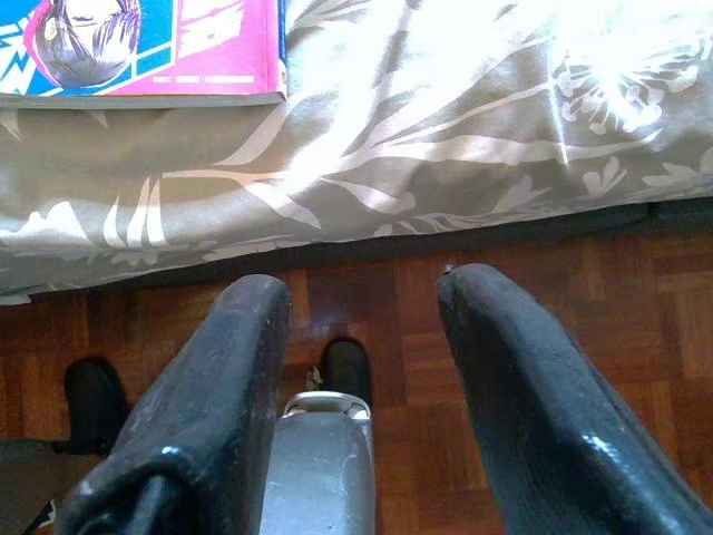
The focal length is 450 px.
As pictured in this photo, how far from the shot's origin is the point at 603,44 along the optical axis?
0.836 ft

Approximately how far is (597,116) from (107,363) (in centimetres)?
71.7

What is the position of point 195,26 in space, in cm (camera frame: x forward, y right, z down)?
(22.9, -8.1, -12.3)

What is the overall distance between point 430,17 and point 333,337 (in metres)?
0.517

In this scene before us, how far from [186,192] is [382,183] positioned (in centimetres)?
11.5

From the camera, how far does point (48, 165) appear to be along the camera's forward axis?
257mm

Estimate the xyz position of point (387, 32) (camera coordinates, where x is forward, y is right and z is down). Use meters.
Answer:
(0.247, 0.019, -0.129)

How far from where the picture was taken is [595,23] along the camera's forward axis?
252 millimetres

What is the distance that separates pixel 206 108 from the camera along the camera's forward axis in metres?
0.249

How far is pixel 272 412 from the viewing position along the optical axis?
0.082m

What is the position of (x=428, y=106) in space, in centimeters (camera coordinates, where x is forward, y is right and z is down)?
(25.2, 4.3, -9.0)

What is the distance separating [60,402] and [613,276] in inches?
34.90

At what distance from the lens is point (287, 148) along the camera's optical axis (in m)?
0.255

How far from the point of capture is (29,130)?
0.247 metres

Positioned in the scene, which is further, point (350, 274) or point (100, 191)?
point (350, 274)

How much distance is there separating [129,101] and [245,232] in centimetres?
9.2

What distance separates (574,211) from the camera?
0.334 metres

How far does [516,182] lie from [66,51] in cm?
26.2

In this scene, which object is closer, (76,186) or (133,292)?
(76,186)

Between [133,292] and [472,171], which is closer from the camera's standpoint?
[472,171]

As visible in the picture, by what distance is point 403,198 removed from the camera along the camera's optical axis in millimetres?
277
